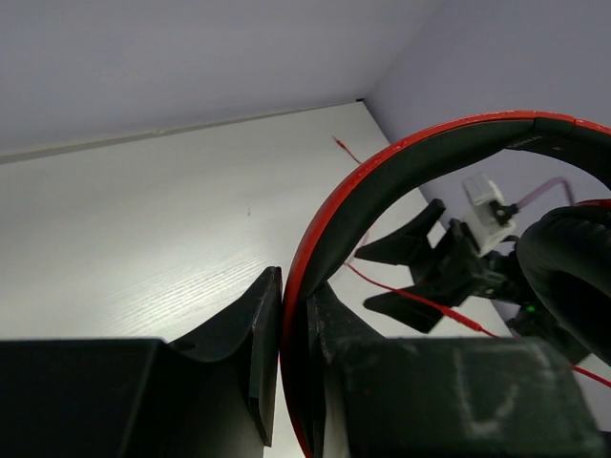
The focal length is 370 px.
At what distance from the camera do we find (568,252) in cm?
13.7

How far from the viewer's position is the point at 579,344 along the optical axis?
1.317ft

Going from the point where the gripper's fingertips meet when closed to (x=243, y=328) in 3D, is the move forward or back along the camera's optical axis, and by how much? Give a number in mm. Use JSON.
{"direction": "back", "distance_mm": 63}

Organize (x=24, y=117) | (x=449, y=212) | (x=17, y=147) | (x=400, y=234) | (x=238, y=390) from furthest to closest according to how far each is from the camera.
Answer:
(x=449, y=212) > (x=17, y=147) > (x=24, y=117) > (x=400, y=234) > (x=238, y=390)

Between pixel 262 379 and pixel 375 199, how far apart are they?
64mm

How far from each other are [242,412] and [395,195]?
8.2 centimetres

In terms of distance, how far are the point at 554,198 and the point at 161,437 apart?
2.782ft

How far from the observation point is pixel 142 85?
55.9 centimetres

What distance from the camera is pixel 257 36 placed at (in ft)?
1.930

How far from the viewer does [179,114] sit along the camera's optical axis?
0.664 metres

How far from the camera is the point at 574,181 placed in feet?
2.250

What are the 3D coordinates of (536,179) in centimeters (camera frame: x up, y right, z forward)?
(10.8, 45.3, 73.6)

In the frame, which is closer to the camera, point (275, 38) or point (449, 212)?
point (275, 38)

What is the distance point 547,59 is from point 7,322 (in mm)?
924

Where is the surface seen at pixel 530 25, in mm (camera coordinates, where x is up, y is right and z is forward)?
(373, 396, 658)

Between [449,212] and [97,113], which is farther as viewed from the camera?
[449,212]

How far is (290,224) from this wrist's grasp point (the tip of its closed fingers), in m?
0.562

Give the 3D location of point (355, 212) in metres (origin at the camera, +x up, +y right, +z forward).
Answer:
(0.007, 0.015, 0.119)

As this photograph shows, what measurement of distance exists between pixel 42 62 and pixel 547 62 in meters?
0.783

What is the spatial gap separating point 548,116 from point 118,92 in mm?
582

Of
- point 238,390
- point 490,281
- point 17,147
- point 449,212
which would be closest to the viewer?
point 238,390

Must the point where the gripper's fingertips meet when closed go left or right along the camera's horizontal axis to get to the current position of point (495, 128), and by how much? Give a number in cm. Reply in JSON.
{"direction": "right", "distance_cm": 6.8}

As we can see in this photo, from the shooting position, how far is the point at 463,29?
744 millimetres

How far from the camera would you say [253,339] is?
0.081 meters

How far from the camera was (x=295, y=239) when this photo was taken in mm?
701

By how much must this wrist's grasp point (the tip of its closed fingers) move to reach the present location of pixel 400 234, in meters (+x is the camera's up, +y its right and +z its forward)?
(0.016, 0.120, 0.314)

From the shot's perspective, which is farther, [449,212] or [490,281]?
[449,212]
